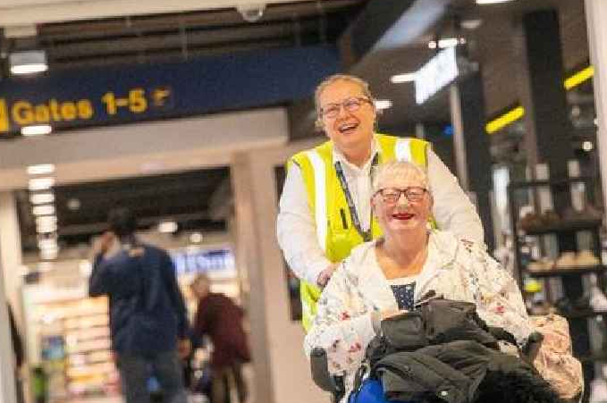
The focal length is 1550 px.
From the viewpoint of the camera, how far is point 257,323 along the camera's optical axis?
17.2 metres

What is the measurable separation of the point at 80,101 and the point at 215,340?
4635 millimetres

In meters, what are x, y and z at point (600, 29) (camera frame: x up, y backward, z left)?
(0.70, -6.29, -1.21)

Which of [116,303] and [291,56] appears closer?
[116,303]

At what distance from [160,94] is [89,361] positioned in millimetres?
30629

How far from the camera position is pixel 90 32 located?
13.5 m

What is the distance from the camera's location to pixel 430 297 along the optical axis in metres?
4.16

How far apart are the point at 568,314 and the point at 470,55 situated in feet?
9.82

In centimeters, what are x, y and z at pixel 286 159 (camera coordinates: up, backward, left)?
(44, -1603, 18)

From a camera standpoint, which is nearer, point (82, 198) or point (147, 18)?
point (147, 18)

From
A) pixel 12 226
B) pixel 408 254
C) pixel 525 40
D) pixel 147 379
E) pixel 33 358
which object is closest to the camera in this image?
pixel 408 254

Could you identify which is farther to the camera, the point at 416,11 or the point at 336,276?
the point at 416,11

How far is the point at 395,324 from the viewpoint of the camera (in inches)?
153

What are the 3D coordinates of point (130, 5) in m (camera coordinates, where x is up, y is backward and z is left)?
(0.81, -6.38, 0.72)

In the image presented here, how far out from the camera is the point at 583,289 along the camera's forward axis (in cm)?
1136

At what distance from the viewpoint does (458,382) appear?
369cm

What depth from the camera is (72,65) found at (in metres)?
14.7

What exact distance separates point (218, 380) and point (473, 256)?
12.0 m

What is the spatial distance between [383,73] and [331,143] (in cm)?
883

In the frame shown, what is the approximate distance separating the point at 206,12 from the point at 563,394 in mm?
8787

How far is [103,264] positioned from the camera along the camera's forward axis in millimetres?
9776

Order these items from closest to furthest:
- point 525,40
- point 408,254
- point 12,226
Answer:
1. point 408,254
2. point 525,40
3. point 12,226

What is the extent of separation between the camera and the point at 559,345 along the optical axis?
4.39m
